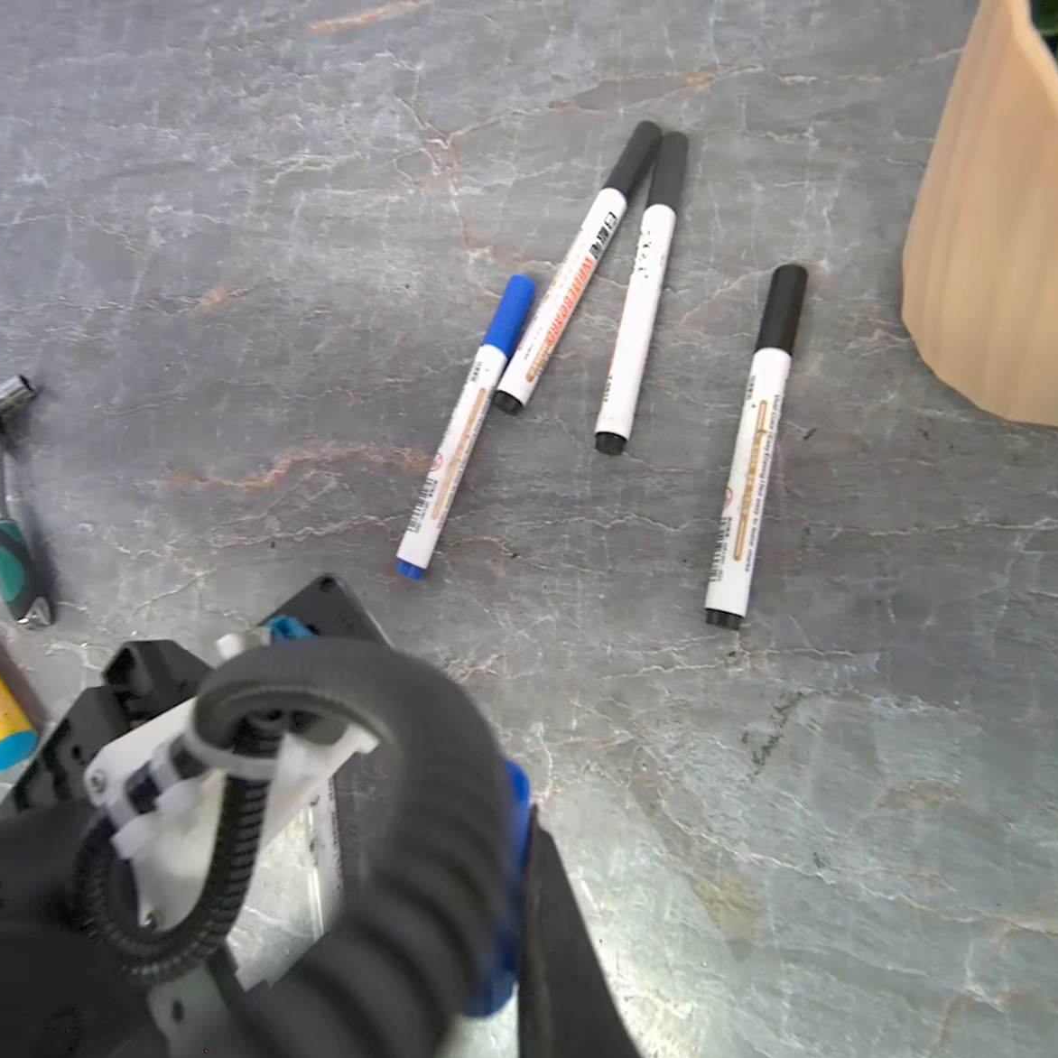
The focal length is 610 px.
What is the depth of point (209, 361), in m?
0.338
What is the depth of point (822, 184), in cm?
25.3
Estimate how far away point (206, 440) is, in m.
0.329
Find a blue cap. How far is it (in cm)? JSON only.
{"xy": [519, 295], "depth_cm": 27.5}
